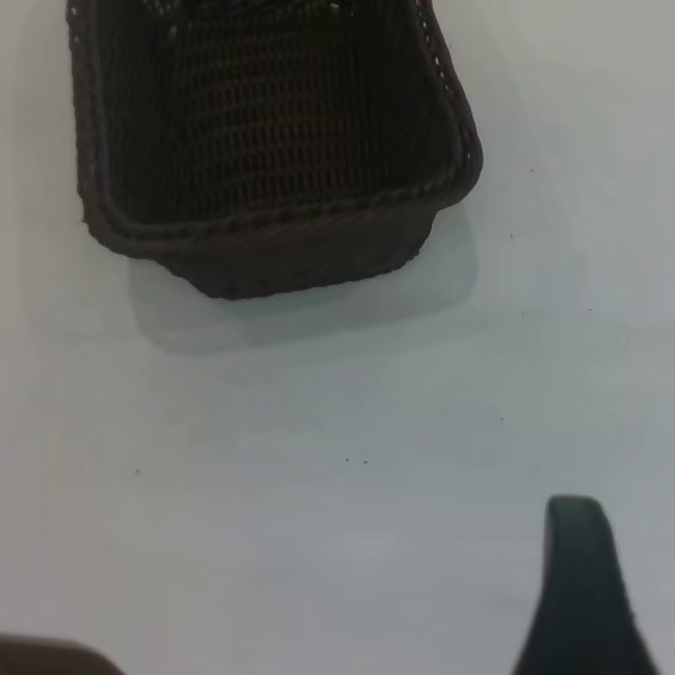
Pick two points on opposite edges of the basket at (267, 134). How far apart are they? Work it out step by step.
Physical size ≈ 19.4 cm
Opposite edges: (76, 149), (483, 149)
Size in pixels = 483 - 76 = 407 px
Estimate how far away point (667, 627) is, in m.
0.422
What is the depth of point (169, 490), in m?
0.444
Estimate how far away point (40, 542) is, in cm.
42.7
